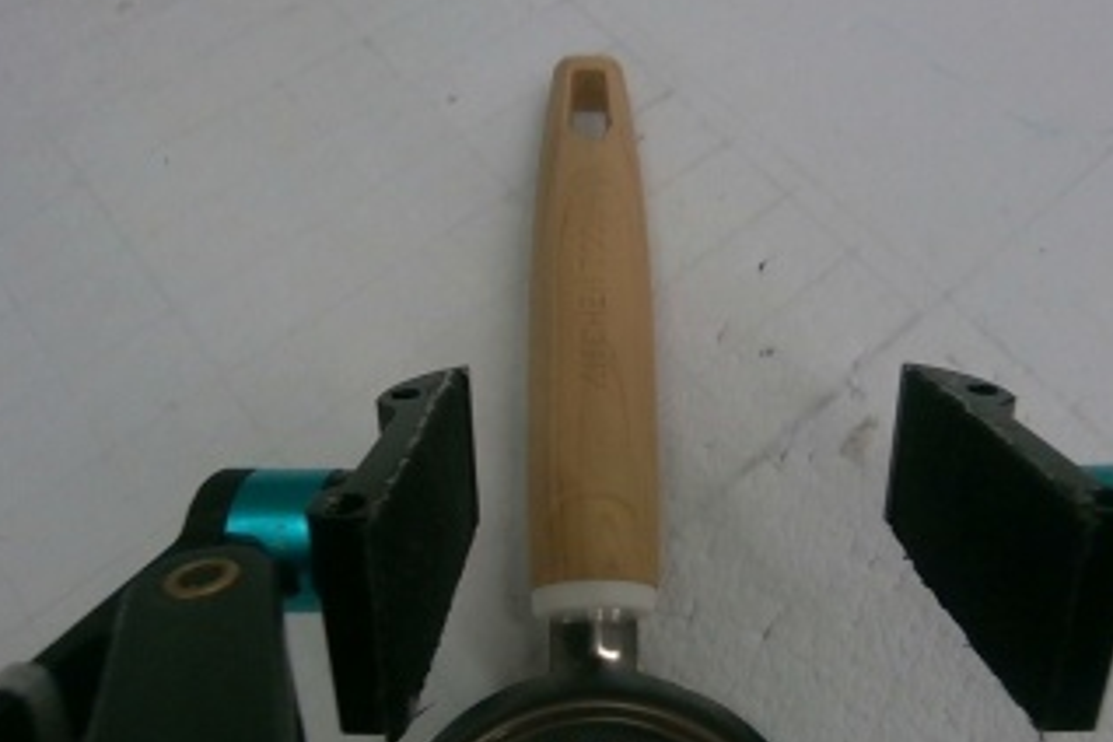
Query: What gripper opening do I need for the handle? Use inches. A rough figure will do. Tell me briefly.
Result: Just about 1 inch.
Query: What is the depth value of the handle? Use inches. A rough figure will do. Tell me briefly.
Result: I'd say 5 inches.
